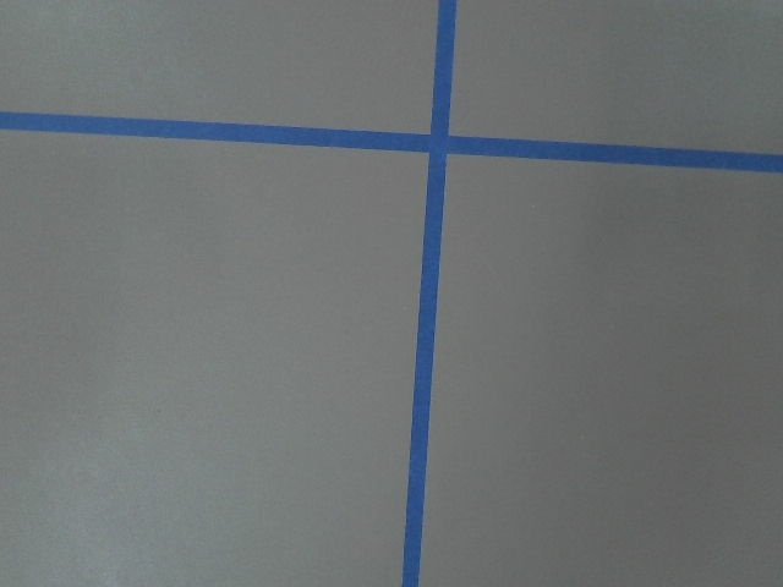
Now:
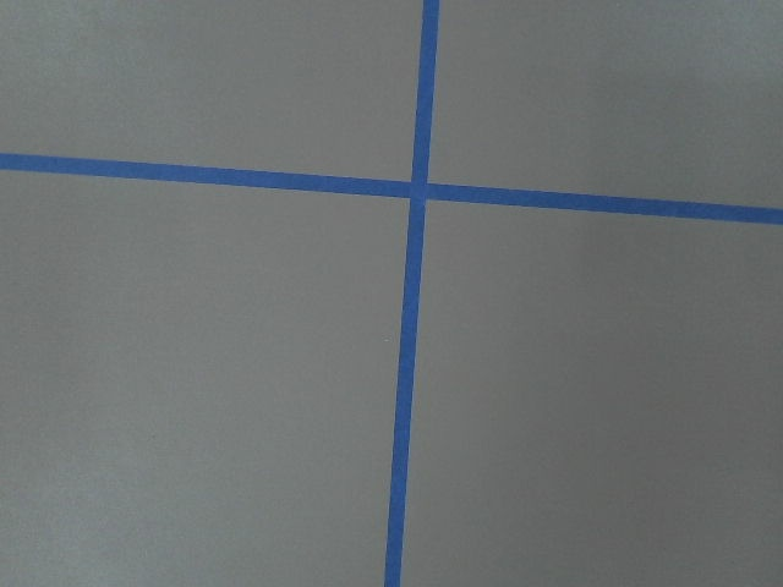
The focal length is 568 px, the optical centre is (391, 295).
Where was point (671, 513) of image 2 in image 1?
[716, 496]
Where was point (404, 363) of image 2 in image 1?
[423, 333]
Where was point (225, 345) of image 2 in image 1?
[233, 314]
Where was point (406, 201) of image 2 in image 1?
[426, 155]
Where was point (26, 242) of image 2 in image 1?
[23, 206]
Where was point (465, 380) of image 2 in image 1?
[490, 352]
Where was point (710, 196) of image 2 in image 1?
[766, 146]
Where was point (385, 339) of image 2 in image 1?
[403, 307]
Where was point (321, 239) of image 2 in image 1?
[333, 198]
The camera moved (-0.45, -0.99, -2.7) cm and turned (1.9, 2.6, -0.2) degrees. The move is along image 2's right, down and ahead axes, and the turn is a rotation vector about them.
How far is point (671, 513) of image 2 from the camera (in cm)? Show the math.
In image 1: (716, 496)
Lens distortion: small
Without the rotation = (716, 496) rotated by (-1.9, -2.6, 0.2) degrees = (686, 513)
Shift in x = 686 - 671 = 15 px
Pixels from centre = 686 - 391 = 295 px
Depth = (focal length * move right - pixels from centre * move ahead) / shift = (568 * (-0.45) - 295 * (-2.7)) / 15 = (-255.6 - (-796.5)) / 15 = 540.9 / 15 = 36.1 cm
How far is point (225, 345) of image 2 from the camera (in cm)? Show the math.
In image 1: (233, 314)
Lens distortion: small
Without the rotation = (233, 314) rotated by (-1.9, -2.6, 0.2) degrees = (204, 333)
Shift in x = 204 - 225 = -21 px
Pixels from centre = 204 - 391 = -187 px
Depth = (focal length * move right - pixels from centre * move ahead) / shift = (568 * (-0.45) - (-187) * (-2.7)) / (-21) = (-255.6 - 504.9) / (-21) = -760.5 / (-21) = 36.2 cm
